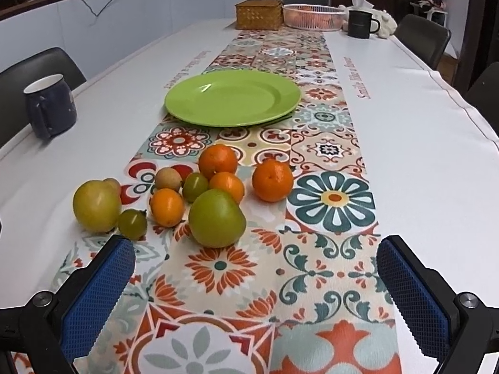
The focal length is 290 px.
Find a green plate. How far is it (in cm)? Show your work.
Location: (234, 97)
Edges: (165, 98), (300, 98)
Size in the image = 300 - 165 = 135 px
True size: about 21.8 cm
Depth = focal length * true size / size in the image = 290 * 21.8 / 135 = 46.8 cm
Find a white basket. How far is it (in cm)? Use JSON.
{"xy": [313, 18], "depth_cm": 98.8}
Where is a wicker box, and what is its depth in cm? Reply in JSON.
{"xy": [252, 13], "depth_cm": 98.1}
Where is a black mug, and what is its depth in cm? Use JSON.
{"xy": [51, 110], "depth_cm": 38.4}
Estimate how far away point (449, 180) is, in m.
0.311
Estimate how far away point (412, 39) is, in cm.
88.1
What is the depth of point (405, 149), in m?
0.367
